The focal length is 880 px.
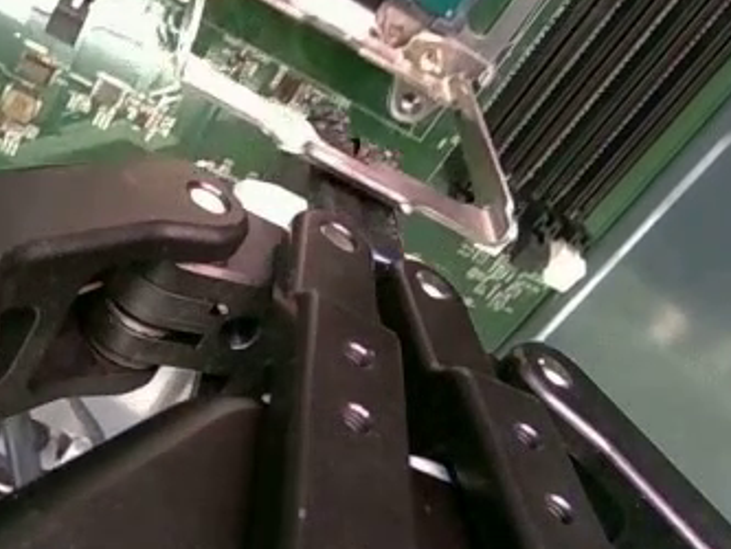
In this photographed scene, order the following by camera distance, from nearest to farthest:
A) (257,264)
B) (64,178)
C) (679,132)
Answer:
1. (64,178)
2. (257,264)
3. (679,132)

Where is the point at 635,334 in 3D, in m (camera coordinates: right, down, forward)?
(0.060, 0.013, 0.206)

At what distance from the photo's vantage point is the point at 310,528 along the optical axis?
0.219 feet

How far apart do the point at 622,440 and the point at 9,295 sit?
0.08 metres

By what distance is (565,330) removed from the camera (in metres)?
0.23

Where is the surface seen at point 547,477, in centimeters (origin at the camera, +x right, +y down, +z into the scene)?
(1.8, 2.1, 9.3)

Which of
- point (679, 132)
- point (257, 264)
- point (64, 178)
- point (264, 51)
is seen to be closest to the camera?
point (64, 178)

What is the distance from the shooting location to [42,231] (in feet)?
0.29

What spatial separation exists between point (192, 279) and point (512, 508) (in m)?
0.05

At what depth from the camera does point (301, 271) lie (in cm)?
11.1

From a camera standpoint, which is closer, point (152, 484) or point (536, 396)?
point (152, 484)

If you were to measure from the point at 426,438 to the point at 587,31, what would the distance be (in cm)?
12.1

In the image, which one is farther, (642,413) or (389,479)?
(642,413)

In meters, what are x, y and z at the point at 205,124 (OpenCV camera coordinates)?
(-0.037, -0.035, 0.197)

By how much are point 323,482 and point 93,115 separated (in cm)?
14.5

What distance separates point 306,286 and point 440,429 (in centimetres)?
2.3

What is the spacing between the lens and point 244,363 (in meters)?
0.11

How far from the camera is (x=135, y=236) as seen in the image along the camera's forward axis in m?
0.10

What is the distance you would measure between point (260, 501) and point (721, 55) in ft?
0.55

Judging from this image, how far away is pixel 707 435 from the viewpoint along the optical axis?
0.18 metres

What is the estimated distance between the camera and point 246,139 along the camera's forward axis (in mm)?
201

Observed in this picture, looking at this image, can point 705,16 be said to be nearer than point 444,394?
No

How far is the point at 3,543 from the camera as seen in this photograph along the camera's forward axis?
2.33 inches
